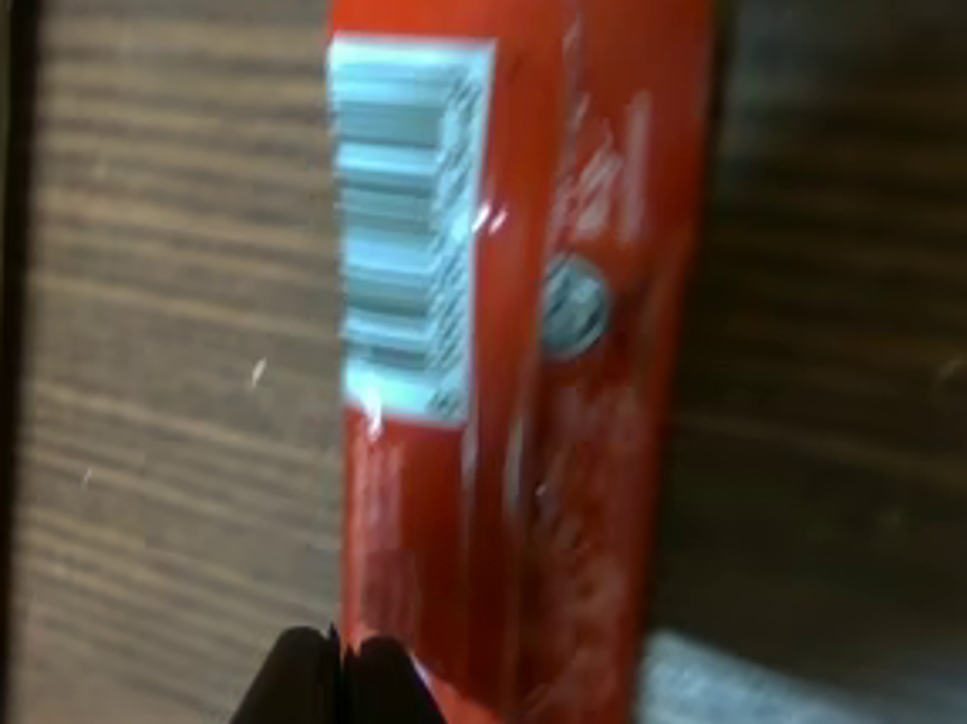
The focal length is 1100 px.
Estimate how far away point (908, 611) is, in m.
0.09
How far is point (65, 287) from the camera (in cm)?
12.6
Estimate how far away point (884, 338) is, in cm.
8.8
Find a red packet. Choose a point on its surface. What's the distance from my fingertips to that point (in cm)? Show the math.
Where the fingertips would meet: pixel (348, 689), depth ≈ 9.5 cm
Red packet: pixel (520, 42), depth ≈ 8.7 cm
Ahead = object depth − fingertip depth = 8.7 − 9.5 = -0.8 cm
Right of the fingertips ≈ 1.4 cm
Down from the fingertips ≈ -5.5 cm
Straight-line distance = √(ahead² + right² + down²) = √((-0.8)² + 1.4² + (-5.5)²) = 5.7 cm
